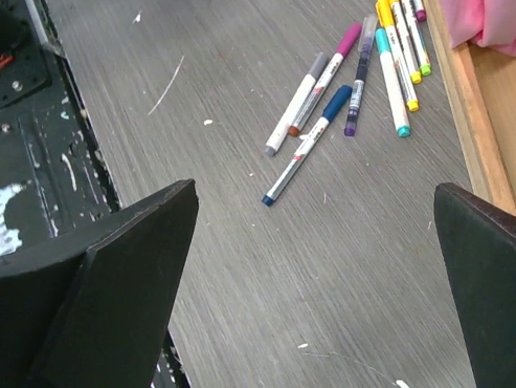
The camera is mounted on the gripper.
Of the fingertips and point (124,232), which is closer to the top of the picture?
the fingertips
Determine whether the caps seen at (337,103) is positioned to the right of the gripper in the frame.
yes
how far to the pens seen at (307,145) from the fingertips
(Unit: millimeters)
245
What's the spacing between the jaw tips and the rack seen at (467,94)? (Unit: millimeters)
235
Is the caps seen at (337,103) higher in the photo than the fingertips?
yes
